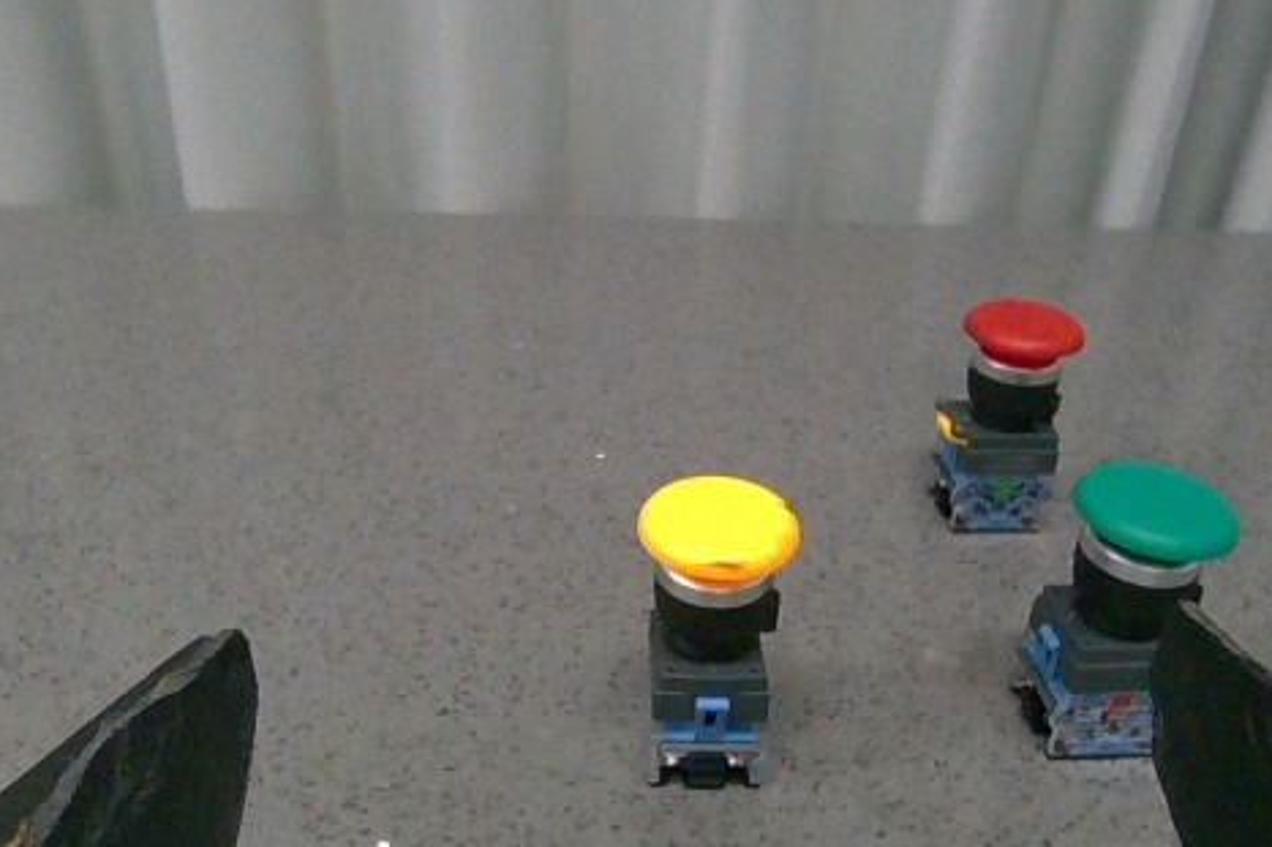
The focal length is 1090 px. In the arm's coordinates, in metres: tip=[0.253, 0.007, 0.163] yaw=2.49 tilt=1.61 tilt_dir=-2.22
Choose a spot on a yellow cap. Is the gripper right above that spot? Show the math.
Yellow cap: at (723, 532)
Spot straight below the gripper: below the picture
Gap right in the picture ≈ 0.025 m
Gap up in the picture ≈ 0.134 m
Picture right, in the arm's axes = (cos(yaw), sin(yaw)) = (cos(2.49), sin(2.49)) = (-0.795, 0.606)
Picture up, in the arm's axes = (-sin(yaw), cos(yaw)) = (-0.606, -0.795)
Move = gap right × picture right + gap up × picture up = 0.025 × (-0.795, 0.606) + 0.134 × (-0.606, -0.795) = (-0.101, -0.091) m
Goal = tip + move = (0.253, 0.007) + (-0.101, -0.091) = (0.152, -0.084) m
Length of the move = √((-0.101)² + (-0.091)²) = 0.136 m
Lined up (within 0.02 m)? 0.136 ≥ 0.02, so no
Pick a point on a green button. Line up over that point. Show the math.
Green button: at (1158, 513)
Spot straight below the gripper: below the picture
Gap right in the picture ≈ 0.136 m
Gap up in the picture ≈ 0.148 m
Picture right, in the arm's axes = (cos(yaw), sin(yaw)) = (cos(2.49), sin(2.49)) = (-0.795, 0.606)
Picture up, in the arm's axes = (-sin(yaw), cos(yaw)) = (-0.606, -0.795)
Move = gap right × picture right + gap up × picture up = 0.136 × (-0.795, 0.606) + 0.148 × (-0.606, -0.795) = (-0.198, -0.035) m
Goal = tip + move = (0.253, 0.007) + (-0.198, -0.035) = (0.055, -0.028) m
Length of the move = √((-0.198)² + (-0.035)²) = 0.201 m
Lined up before the move (within 0.02 m)? 0.201 ≥ 0.02, so no
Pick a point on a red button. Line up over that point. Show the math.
Red button: at (1017, 330)
Spot straight below the gripper: below the picture
Gap right in the picture ≈ 0.135 m
Gap up in the picture ≈ 0.248 m
Picture right, in the arm's axes = (cos(yaw), sin(yaw)) = (cos(2.49), sin(2.49)) = (-0.795, 0.606)
Picture up, in the arm's axes = (-sin(yaw), cos(yaw)) = (-0.606, -0.795)
Move = gap right × picture right + gap up × picture up = 0.135 × (-0.795, 0.606) + 0.248 × (-0.606, -0.795) = (-0.258, -0.115) m
Goal = tip + move = (0.253, 0.007) + (-0.258, -0.115) = (-0.005, -0.108) m
Length of the move = √((-0.258)² + (-0.115)²) = 0.282 m
Lined up before the move (within 0.02 m)? 0.282 ≥ 0.02, so no
